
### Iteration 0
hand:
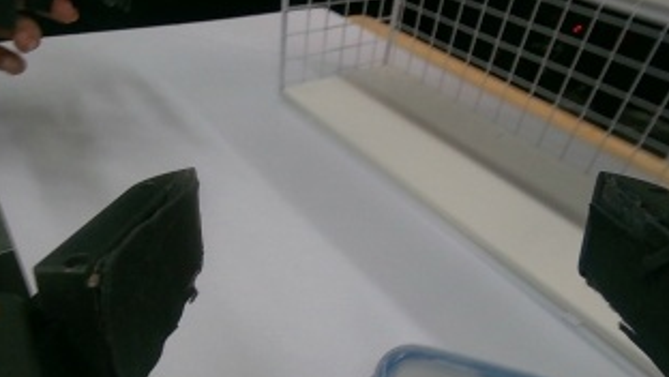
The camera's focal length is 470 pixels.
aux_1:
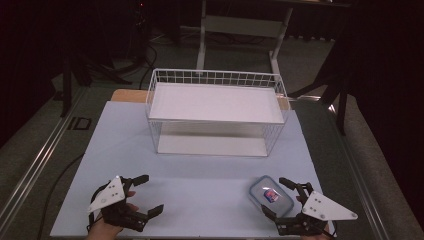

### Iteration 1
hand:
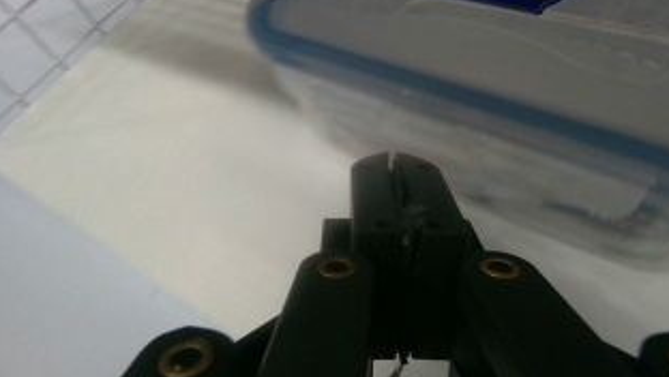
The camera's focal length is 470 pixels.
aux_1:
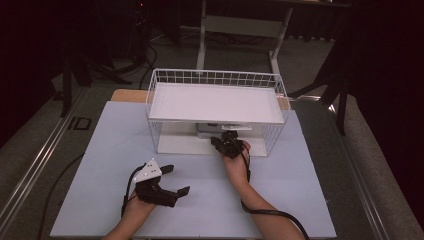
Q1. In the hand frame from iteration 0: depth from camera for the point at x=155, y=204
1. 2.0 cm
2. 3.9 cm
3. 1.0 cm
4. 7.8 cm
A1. 4.

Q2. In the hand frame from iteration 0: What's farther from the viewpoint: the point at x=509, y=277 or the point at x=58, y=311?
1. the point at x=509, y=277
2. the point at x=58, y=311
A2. 1.

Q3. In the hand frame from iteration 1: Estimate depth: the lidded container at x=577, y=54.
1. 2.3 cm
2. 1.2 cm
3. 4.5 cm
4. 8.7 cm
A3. 4.

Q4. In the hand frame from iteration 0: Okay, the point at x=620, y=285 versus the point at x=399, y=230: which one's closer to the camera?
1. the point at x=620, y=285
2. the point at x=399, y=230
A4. 1.

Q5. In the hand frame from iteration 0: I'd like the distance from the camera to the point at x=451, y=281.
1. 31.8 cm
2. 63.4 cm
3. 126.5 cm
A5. 1.

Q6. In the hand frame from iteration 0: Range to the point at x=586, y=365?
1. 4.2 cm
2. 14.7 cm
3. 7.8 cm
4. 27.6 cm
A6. 4.

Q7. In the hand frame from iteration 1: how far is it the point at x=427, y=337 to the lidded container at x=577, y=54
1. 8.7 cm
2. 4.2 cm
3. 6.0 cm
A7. 3.

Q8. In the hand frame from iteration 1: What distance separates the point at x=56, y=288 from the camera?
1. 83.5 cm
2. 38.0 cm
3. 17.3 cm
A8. 3.

